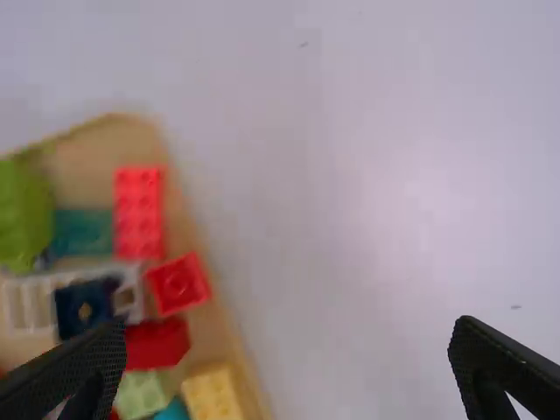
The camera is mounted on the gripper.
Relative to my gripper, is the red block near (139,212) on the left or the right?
Left
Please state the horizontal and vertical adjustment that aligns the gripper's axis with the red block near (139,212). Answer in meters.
Left: 0.100m, down: 0.027m
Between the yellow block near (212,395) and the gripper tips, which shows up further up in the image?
The gripper tips
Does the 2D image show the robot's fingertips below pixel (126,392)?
No
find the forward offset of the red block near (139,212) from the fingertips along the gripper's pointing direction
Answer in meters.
About 0.136m
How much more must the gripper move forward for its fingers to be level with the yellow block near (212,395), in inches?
About 3.0in
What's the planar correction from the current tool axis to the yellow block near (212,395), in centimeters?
Left: 5.0cm, down: 13.2cm
